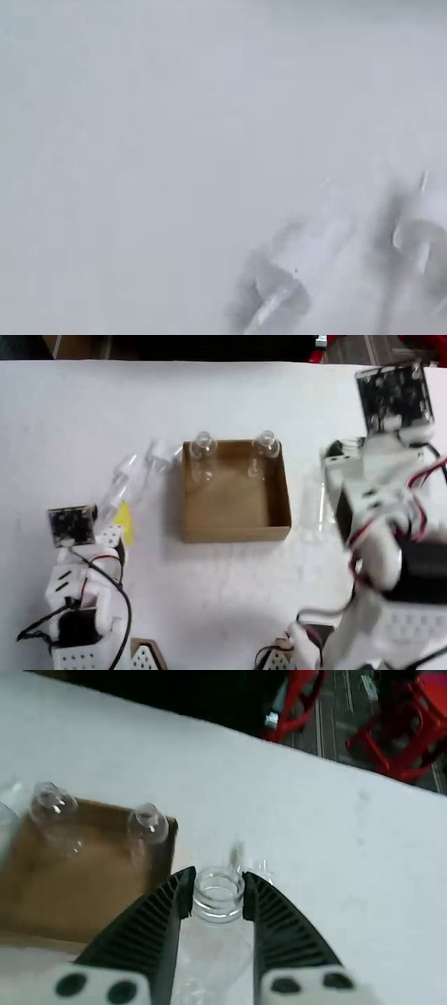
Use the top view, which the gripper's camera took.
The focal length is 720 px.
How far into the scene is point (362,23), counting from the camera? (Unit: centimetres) It's roughly 41.4 cm from the lens.
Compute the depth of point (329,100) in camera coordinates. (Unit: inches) Depth: 14.2 in.
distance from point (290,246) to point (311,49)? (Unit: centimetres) Estimated: 16.3 cm.
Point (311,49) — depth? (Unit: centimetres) 39.5 cm.
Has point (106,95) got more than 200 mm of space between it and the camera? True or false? True.
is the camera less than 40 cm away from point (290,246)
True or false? True.
